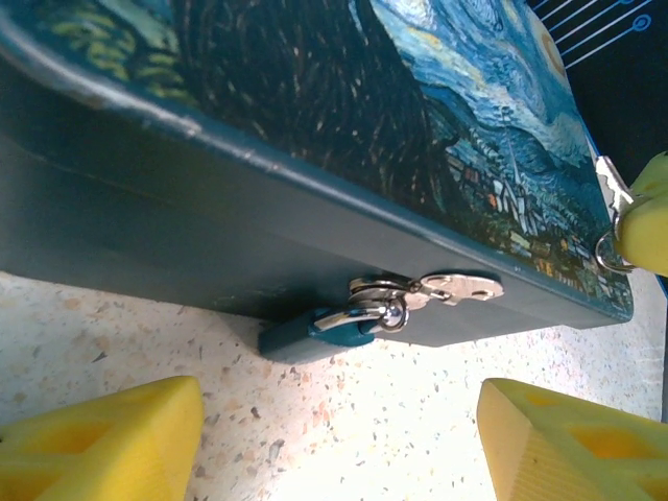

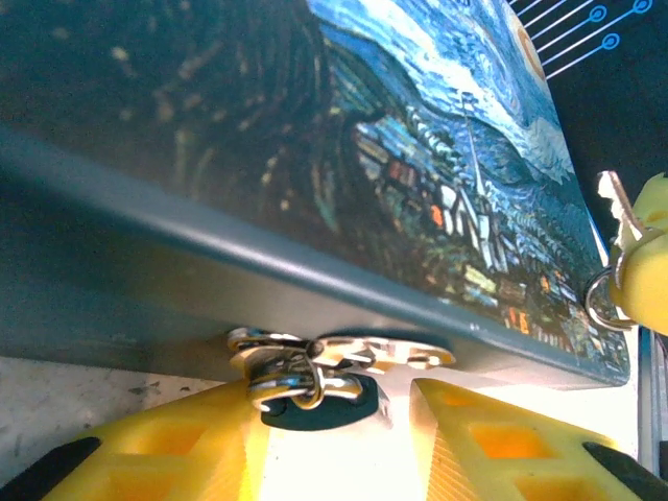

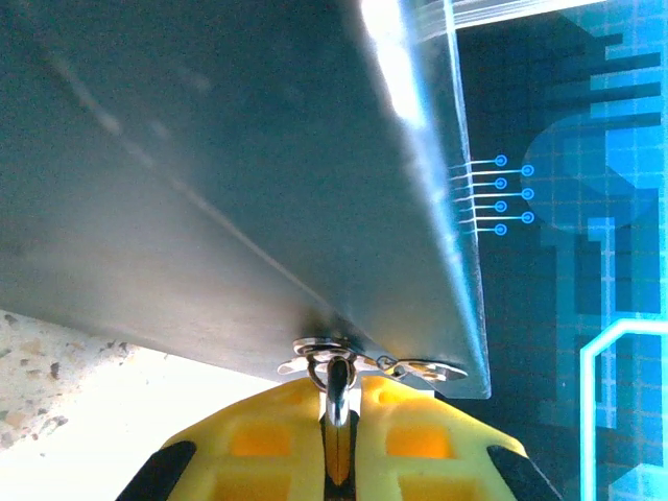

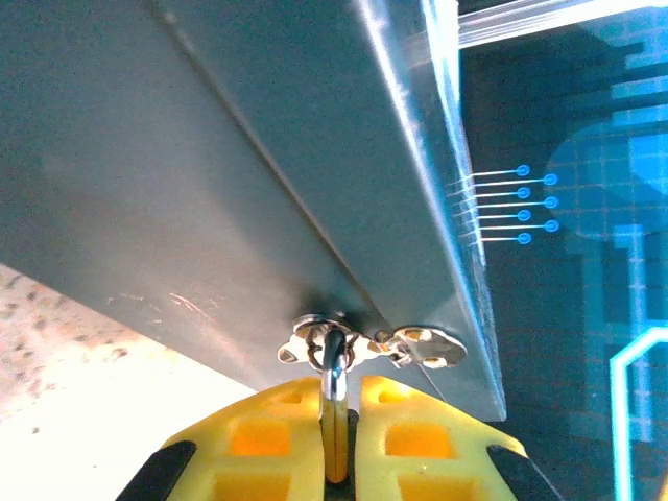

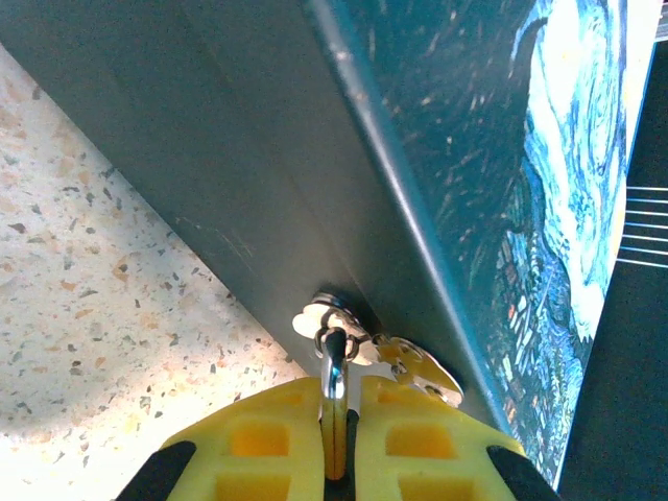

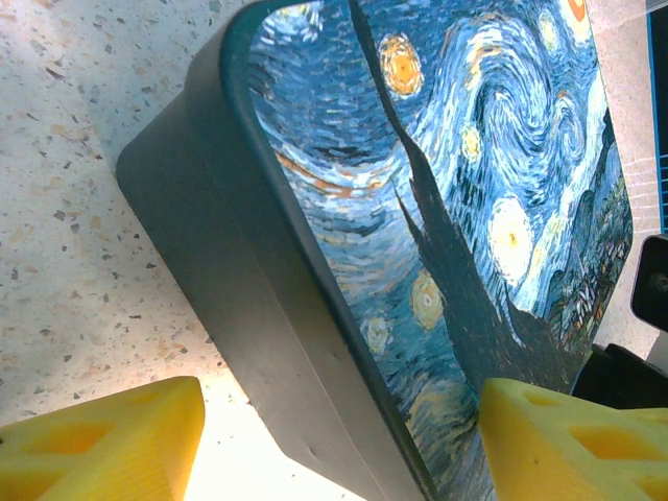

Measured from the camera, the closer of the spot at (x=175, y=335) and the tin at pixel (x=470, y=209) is the tin at pixel (x=470, y=209).
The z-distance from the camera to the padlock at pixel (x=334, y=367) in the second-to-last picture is 8 centimetres.
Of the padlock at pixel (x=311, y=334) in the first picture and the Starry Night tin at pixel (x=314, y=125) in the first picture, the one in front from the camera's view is the Starry Night tin.
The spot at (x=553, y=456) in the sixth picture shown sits 6 centimetres from the camera.
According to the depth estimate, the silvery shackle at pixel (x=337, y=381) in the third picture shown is 8 centimetres from the camera.
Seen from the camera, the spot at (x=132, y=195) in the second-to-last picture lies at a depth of 10 centimetres.
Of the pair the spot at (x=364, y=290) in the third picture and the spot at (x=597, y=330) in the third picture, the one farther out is the spot at (x=597, y=330) in the third picture.
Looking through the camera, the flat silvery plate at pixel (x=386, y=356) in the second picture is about 6 centimetres away.
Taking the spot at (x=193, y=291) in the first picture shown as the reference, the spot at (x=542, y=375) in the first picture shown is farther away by 13 centimetres.
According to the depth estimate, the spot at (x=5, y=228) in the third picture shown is 6 centimetres from the camera.
